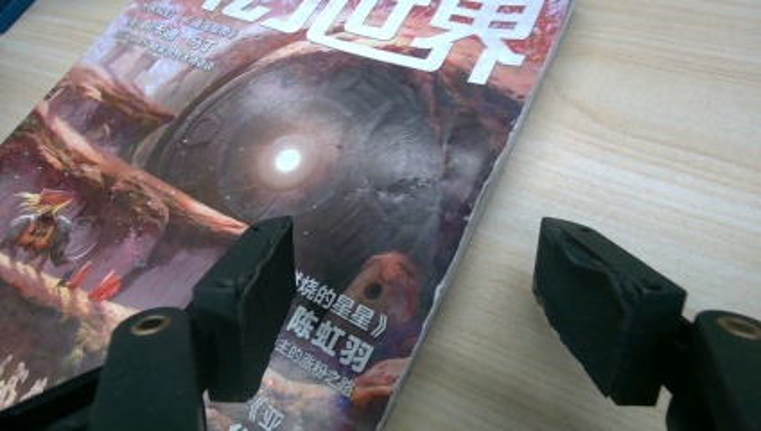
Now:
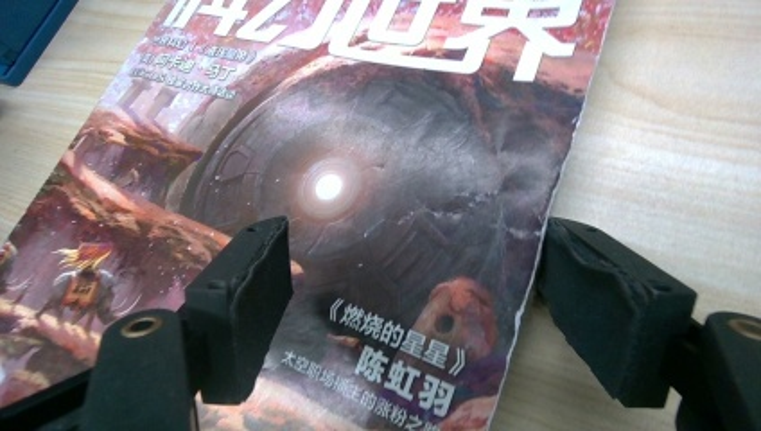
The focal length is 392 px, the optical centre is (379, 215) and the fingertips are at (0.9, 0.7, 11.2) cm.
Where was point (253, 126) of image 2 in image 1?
[226, 97]
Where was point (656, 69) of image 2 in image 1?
[596, 88]
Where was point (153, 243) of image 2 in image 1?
[115, 195]
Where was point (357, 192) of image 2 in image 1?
[313, 167]
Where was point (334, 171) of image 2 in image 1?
[295, 146]
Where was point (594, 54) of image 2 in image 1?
[539, 66]
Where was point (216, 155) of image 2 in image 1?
[187, 120]
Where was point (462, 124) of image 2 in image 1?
[416, 116]
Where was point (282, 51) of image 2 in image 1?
[263, 31]
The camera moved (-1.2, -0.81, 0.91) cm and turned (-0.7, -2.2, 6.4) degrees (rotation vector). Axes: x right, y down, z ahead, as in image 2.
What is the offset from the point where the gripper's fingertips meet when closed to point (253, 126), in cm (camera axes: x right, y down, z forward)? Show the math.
In image 1: (226, 97)
Lens distortion: small
With the camera's turn undone = (226, 97) rotated by (0.7, 2.2, -6.4) degrees = (230, 110)
Shift in x = 230 - 253 = -23 px
Pixels from centre = 230 - 379 = -149 px
Depth = (focal length × move right - pixels from centre × move ahead) / shift = (392 × (-1.2) - (-149) × 0.91) / (-23) = (-470.4 - (-135.59)) / (-23) = -334.81 / (-23) = 14.6 cm
Right of the camera = (x - centre x) × depth / focal length = (253 - 379) × 14.6 / 392 = -4.7 cm
Down from the camera = (y - centre y) × depth / focal length = (126 - 215) × 14.6 / 392 = -3.3 cm
Offset = (right, down, depth) - fingertips = (-4.7, -3.3, 14.6) - (0.9, 0.7, 11.2) = (-5.6, -4.0, 3.4) cm
Is that point where the fingertips would close? no
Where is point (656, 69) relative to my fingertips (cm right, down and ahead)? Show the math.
In image 1: (596, 88)
Lens distortion: small
With the camera's turn undone = (596, 88) rotated by (0.7, 2.2, -6.4) degrees = (601, 55)
Shift in x = 601 - 656 = -55 px
Pixels from centre = 601 - 379 = 222 px
Depth = (focal length × move right - pixels from centre × move ahead) / shift = (392 × (-1.2) - 222 × 0.91) / (-55) = (-470.4 - 202.02) / (-55) = -672.42 / (-55) = 12.2 cm
Right of the camera = (x - centre x) × depth / focal length = (656 - 379) × 12.2 / 392 = 8.6 cm
Down from the camera = (y - centre y) × depth / focal length = (69 - 215) × 12.2 / 392 = -4.5 cm
Offset = (right, down, depth) - fingertips = (8.6, -4.5, 12.2) - (0.9, 0.7, 11.2) = (7.7, -5.2, 1.0) cm
Is that point where the fingertips would close? no
